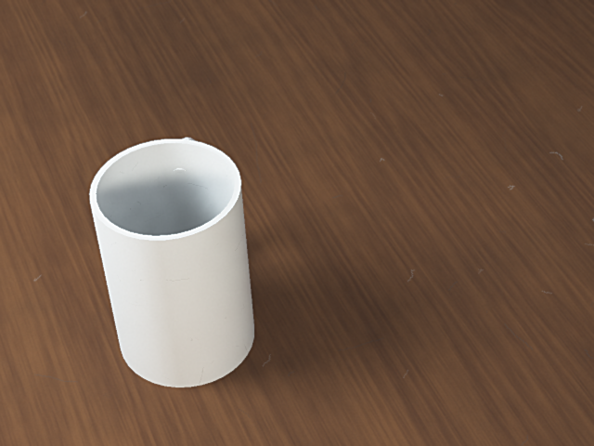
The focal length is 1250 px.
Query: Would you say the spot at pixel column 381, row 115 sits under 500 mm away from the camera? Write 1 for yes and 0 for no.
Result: 0
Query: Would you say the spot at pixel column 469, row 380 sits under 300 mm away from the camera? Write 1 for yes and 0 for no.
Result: 0
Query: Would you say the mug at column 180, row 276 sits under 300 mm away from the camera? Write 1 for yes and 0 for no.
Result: 0
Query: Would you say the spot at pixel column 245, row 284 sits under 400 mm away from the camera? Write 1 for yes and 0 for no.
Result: 0
